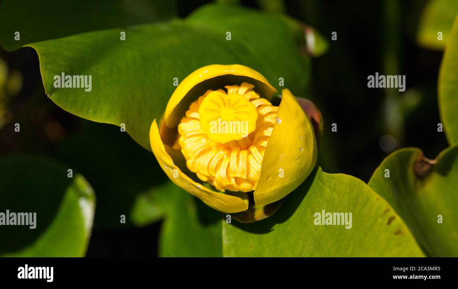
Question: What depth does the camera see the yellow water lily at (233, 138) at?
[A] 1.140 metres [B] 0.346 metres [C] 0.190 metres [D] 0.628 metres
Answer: [C]

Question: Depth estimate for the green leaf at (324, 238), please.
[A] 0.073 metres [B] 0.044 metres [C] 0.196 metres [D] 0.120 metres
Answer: [C]

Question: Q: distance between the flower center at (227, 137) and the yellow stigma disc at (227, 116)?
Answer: 0.008 metres.

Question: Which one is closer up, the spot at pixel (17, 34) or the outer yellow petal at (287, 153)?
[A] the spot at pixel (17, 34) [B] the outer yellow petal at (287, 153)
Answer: [B]

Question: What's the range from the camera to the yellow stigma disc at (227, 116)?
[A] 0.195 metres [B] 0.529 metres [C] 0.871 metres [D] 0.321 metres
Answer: [A]

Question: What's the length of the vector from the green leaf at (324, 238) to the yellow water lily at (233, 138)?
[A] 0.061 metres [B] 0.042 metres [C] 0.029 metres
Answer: [B]

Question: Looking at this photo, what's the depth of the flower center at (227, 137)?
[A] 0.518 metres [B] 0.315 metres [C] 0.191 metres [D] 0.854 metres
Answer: [C]

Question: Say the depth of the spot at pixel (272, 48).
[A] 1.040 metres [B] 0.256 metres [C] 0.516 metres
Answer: [B]

